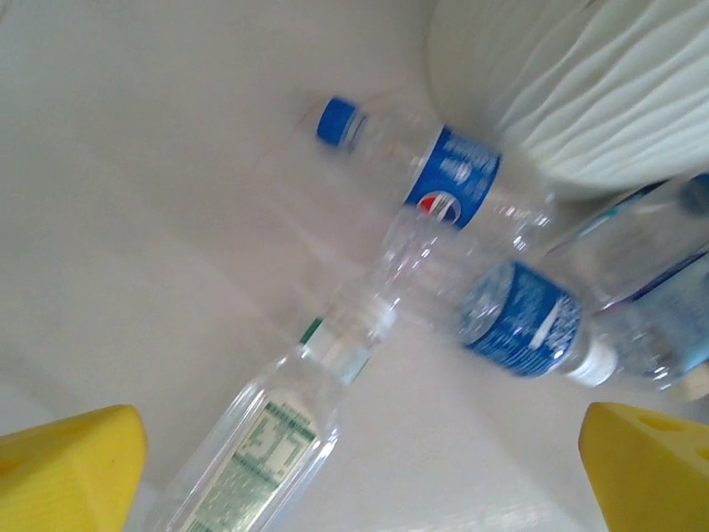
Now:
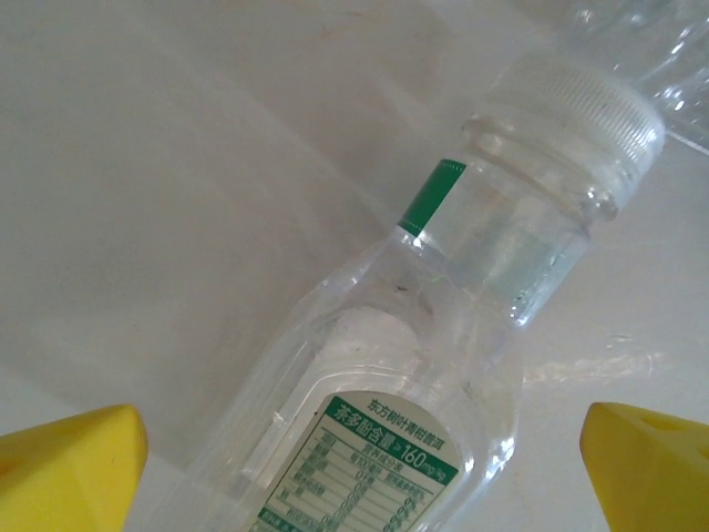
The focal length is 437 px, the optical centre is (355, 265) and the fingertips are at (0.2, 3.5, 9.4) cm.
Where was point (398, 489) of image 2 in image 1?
[291, 443]
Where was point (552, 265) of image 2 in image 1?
[356, 360]
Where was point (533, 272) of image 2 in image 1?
[349, 363]
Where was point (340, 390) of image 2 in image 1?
[271, 399]
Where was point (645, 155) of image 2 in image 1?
[388, 322]
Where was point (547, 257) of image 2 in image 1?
[355, 357]
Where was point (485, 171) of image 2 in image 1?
[333, 323]
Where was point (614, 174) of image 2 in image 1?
[378, 327]
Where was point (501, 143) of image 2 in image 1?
[339, 313]
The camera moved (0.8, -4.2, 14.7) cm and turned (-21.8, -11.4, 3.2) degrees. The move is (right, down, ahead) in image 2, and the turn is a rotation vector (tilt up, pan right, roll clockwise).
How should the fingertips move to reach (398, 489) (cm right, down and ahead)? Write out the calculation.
Match in image 1: (291, 443)
Lens distortion: small
Without the rotation = (291, 443) rotated by (21.8, 11.4, -3.2) degrees = (386, 267)
Disparity in y = 267 − 489 = -222 px
Pixels from centre = 267 − 265 = 2 px
Depth = (focal length × move down − pixels from centre × move ahead) ÷ disparity = (437 × (-4.2) − 2 × 14.7) ÷ (-222) = (-1835.4 − 29.4) ÷ (-222) = -1864.8 ÷ (-222) = 8.4 cm
Right of the camera = (x − centre x) × depth ÷ focal length = (398 − 355) × 8.4 ÷ 437 = 0.8 cm
Down from the camera = (y − centre y) × depth ÷ focal length = (489 − 265) × 8.4 ÷ 437 = 4.3 cm
From the fingertips = (right, down, depth) − fingertips = (0.8, 4.3, 8.4) − (0.2, 3.5, 9.4) = (0.6, 0.8, -1.0) cm
Is that point where the fingertips would close? yes
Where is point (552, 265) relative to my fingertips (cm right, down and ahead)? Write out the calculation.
Match in image 1: (356, 360)
Lens distortion: small
Without the rotation = (356, 360) rotated by (21.8, 11.4, -3.2) degrees = (445, 189)
Disparity in x = 445 − 552 = -107 px
Pixels from centre = 445 − 355 = 90 px
Depth = (focal length × move right − pixels from centre × move ahead) ÷ disparity = (437 × 0.8 − 90 × 14.7) ÷ (-107) = (349.6 − 1323) ÷ (-107) = -973.4 ÷ (-107) = 9.1 cm
Right of the camera = (x − centre x) × depth ÷ focal length = (552 − 355) × 9.1 ÷ 437 = 4.1 cm
Down from the camera = (y − centre y) × depth ÷ focal length = (265 − 265) × 9.1 ÷ 437 = 0.0 cm
From the fingertips = (right, down, depth) − fingertips = (4.1, 0.0, 9.1) − (0.2, 3.5, 9.4) = (3.9, -3.5, -0.3) cm
Is that point where the fingertips would close? no
